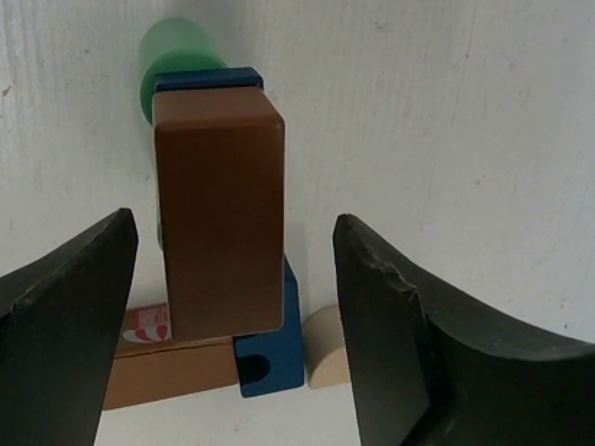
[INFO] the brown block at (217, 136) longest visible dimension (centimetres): 6.3
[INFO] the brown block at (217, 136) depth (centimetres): 12.6
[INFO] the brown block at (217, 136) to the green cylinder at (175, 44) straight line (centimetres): 5.9
